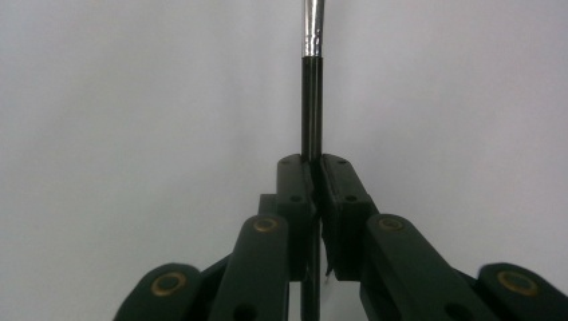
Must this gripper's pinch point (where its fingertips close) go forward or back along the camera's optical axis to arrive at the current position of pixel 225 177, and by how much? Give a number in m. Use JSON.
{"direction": "forward", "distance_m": 0.021}

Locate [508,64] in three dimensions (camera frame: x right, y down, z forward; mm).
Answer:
(117, -50, 150)

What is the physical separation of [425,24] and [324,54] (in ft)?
0.184

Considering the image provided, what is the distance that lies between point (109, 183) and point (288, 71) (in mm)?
98

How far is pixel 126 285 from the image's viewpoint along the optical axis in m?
0.126

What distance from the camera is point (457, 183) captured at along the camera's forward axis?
5.59 inches

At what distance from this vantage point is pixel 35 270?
4.89 inches

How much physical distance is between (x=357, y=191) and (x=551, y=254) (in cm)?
13.2

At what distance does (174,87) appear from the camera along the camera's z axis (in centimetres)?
13.6

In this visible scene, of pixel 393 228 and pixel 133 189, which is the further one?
pixel 133 189

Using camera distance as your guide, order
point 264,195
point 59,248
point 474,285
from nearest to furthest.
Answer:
point 474,285
point 264,195
point 59,248

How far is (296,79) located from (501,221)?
0.401 ft

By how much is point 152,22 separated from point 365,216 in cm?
13.3

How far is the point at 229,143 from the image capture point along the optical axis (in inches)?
5.34

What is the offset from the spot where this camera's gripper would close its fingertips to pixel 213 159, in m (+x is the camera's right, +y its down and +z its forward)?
(-0.042, -0.008, 0.021)

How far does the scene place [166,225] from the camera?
130mm

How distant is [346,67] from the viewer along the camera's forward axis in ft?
0.471

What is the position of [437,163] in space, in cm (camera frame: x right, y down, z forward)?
(7.5, 0.1, 14.2)

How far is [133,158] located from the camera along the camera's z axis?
0.132m

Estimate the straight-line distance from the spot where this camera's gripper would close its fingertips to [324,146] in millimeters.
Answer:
31

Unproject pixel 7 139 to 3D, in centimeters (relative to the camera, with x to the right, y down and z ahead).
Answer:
(-12.3, -0.9, 12.9)

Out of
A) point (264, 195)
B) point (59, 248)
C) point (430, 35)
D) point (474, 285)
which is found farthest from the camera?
point (430, 35)

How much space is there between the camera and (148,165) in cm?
13.2

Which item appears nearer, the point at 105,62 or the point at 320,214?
the point at 320,214

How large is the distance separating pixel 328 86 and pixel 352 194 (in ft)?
0.255

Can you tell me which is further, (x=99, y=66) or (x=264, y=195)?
(x=99, y=66)

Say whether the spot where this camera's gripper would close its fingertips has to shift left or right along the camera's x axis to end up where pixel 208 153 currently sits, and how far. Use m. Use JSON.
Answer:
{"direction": "left", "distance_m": 0.045}
